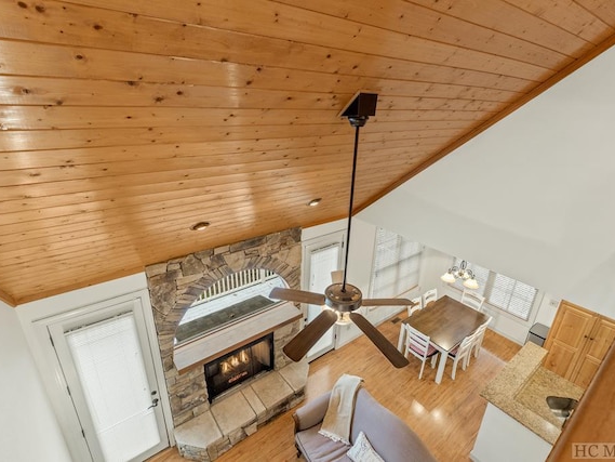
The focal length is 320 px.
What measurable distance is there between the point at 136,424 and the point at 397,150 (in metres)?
4.19

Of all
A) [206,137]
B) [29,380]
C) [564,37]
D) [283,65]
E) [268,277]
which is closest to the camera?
[283,65]

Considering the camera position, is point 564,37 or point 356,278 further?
point 356,278

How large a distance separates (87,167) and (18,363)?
188cm

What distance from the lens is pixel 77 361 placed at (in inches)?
119

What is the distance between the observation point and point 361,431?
3.66m

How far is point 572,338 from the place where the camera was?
4594mm

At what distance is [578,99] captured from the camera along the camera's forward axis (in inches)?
102

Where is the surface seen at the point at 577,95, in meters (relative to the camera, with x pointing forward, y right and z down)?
(2.58, 2.13, -1.07)

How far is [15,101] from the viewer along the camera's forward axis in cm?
109

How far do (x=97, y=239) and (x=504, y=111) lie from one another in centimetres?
360

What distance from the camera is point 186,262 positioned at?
133 inches

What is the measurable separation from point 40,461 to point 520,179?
4.41 m

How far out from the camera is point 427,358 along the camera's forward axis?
545 centimetres

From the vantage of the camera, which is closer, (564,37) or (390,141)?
(564,37)

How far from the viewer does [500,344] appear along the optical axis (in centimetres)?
612

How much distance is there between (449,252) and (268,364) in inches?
120

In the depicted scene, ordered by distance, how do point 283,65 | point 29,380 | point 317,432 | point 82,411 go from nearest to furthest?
point 283,65, point 29,380, point 82,411, point 317,432

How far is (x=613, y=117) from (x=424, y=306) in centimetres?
433

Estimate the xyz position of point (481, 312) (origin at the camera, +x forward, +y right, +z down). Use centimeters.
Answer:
(628, 338, 158)

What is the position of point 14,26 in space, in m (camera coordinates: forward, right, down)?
(0.89, -0.85, -0.59)

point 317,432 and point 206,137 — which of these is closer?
point 206,137

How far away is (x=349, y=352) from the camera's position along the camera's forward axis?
223 inches
